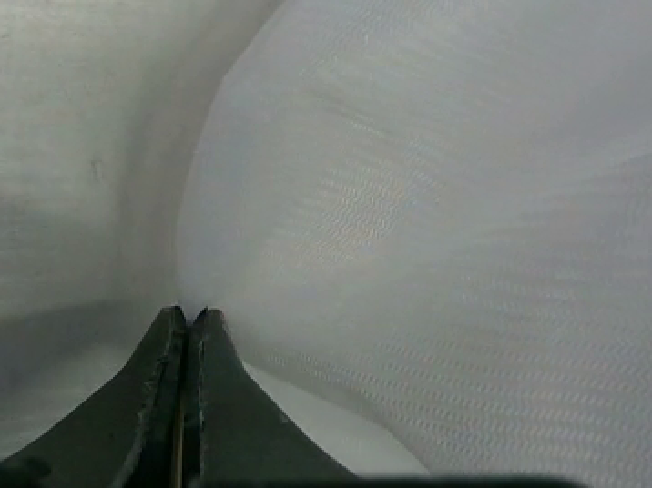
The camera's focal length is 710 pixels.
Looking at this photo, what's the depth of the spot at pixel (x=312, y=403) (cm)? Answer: 16.6
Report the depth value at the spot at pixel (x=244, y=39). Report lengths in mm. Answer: 155
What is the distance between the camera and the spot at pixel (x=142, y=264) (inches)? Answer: 6.0
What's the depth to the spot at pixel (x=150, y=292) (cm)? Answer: 15.5
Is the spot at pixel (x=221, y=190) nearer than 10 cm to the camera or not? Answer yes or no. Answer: no
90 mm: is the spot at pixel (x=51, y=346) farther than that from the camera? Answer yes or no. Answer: yes
